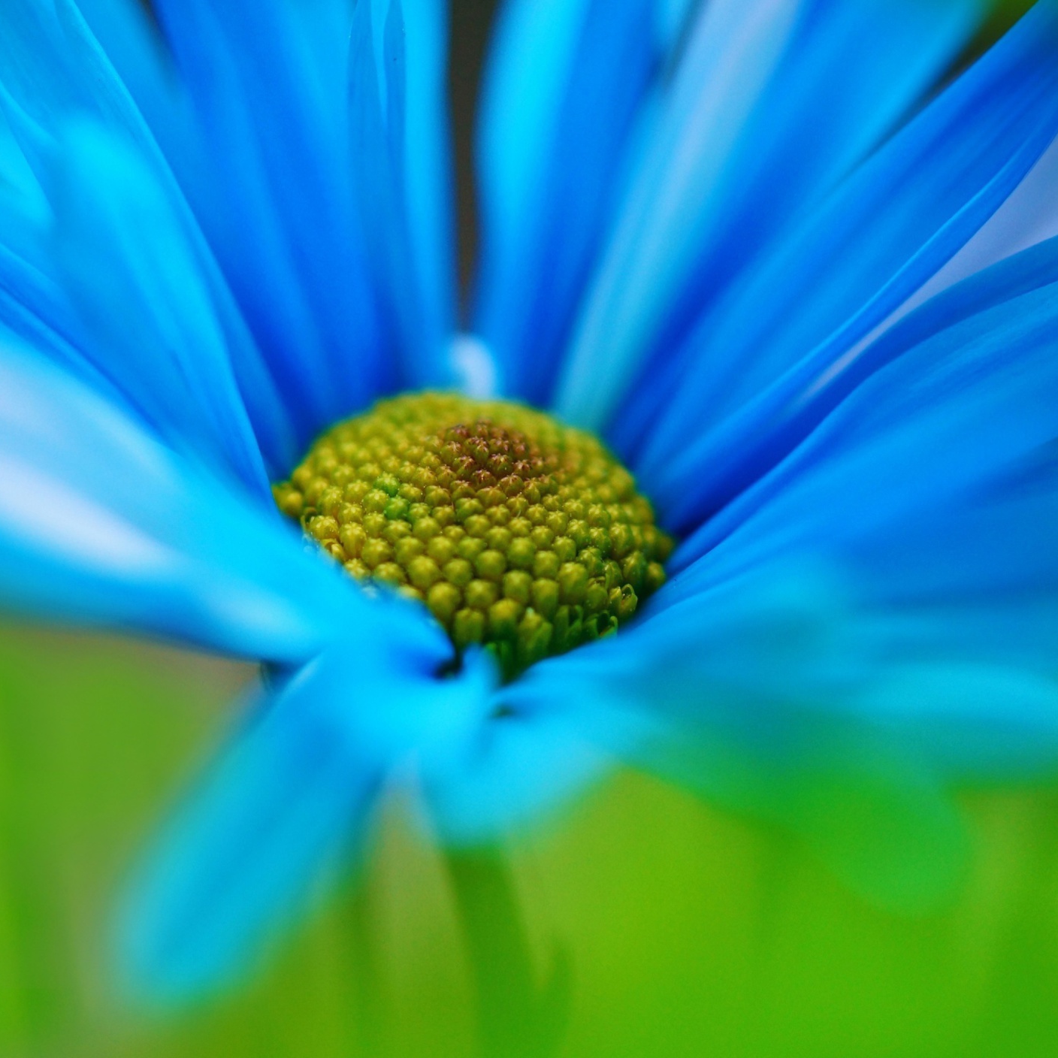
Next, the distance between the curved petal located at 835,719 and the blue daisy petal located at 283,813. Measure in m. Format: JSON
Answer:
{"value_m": 0.020}
